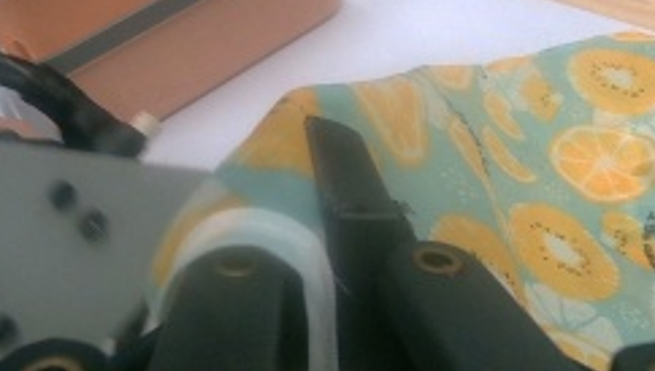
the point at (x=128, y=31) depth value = 35.3cm.
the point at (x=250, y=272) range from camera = 7.3cm.
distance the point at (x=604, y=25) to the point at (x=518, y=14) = 5.4cm.
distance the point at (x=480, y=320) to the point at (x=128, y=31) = 34.0cm.
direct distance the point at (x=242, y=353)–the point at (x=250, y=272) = 1.4cm.
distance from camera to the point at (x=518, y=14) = 41.5cm.
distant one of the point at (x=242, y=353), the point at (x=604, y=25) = The point at (x=604, y=25).
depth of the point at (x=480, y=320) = 6.5cm.
